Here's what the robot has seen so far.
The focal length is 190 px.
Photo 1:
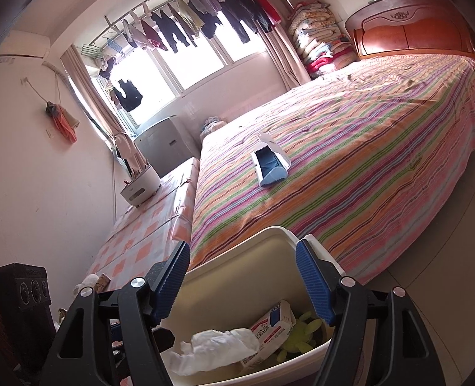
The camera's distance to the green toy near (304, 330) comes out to 0.231 m.
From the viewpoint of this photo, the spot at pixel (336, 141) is 0.323 m away.
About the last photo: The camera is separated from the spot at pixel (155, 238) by 0.441 m.
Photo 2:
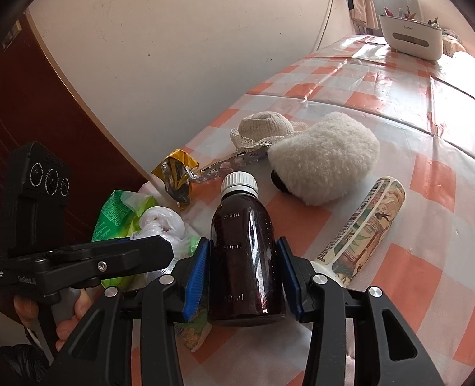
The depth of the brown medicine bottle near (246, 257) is 0.094 m.
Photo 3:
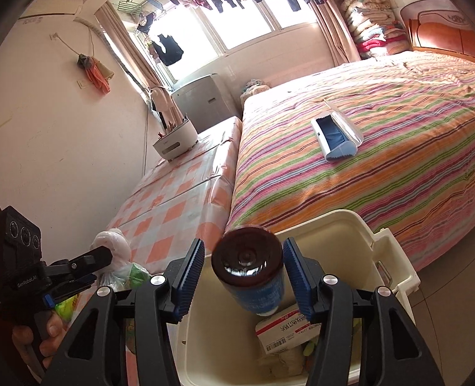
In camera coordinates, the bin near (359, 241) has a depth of 0.164 m.
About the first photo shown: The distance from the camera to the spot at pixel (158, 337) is 0.102 m.
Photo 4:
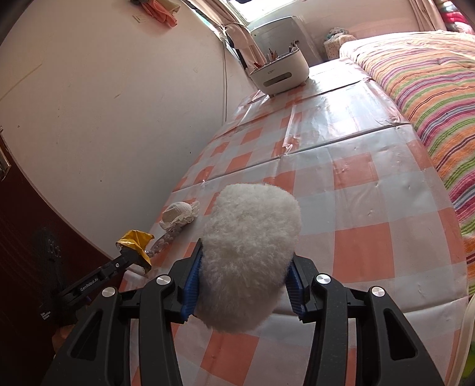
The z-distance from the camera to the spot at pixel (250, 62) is 1.313 m.
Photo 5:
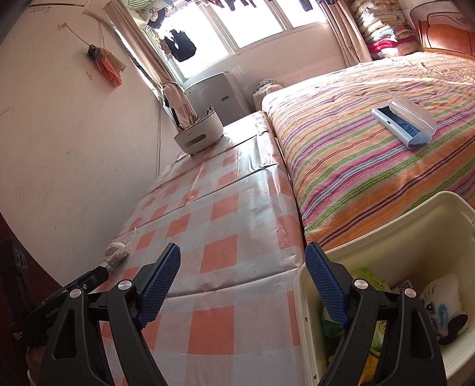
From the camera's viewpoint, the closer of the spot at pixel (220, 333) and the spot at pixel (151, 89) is the spot at pixel (220, 333).
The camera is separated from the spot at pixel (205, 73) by 2.242 m.
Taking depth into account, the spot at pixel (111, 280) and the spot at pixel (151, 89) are 1.606 m apart.
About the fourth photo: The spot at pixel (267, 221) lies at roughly 0.102 m from the camera.
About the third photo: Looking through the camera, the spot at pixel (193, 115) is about 2.050 m away.
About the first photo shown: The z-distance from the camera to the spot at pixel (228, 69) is 2.298 m.
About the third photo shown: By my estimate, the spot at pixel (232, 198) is 0.417 m from the camera.
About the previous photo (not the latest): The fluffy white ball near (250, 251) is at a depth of 0.090 m.
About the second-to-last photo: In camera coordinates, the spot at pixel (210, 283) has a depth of 0.089 m.
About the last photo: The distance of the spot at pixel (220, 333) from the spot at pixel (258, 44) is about 2.780 m.
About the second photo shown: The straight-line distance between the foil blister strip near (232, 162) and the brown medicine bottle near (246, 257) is 0.129 m.
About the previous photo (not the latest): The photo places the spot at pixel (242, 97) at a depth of 1.237 m.
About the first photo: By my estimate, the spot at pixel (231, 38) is 2.106 m from the camera.
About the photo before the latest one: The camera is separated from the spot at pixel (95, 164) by 0.514 m.
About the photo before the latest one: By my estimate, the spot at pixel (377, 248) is 0.128 m from the camera.
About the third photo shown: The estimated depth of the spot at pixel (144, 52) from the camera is 1.337 m.
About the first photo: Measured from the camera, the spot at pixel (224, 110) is 2.518 m away.
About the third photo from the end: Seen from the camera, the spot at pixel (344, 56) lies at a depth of 1.706 m.
